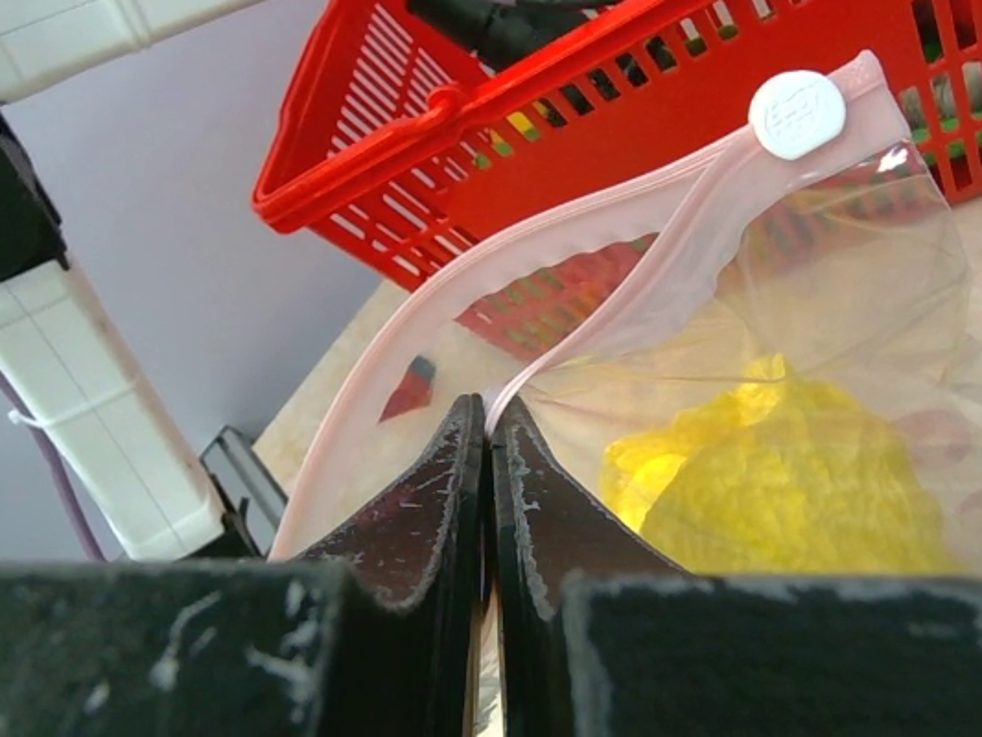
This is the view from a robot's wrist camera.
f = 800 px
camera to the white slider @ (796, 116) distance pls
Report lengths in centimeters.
About 14.2 cm.
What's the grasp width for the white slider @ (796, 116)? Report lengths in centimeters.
About 1.6 cm.
